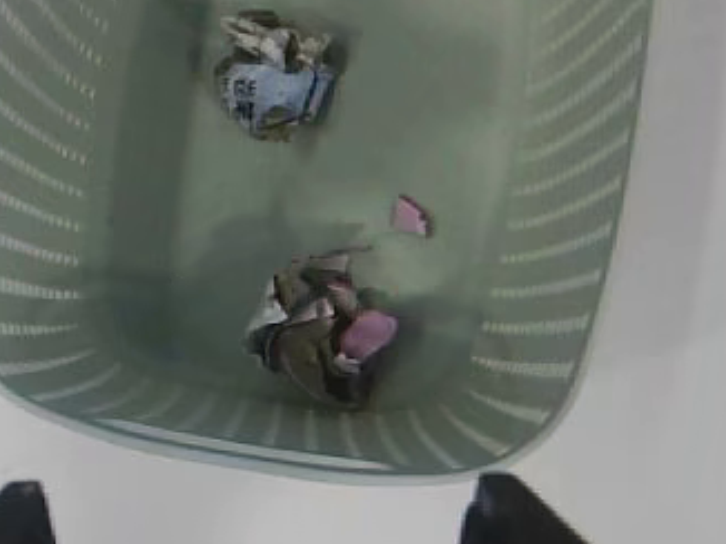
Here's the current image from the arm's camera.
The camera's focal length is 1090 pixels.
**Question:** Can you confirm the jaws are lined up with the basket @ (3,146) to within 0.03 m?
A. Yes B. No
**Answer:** B

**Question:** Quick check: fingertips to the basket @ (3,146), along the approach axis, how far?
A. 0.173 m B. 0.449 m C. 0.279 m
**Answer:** A

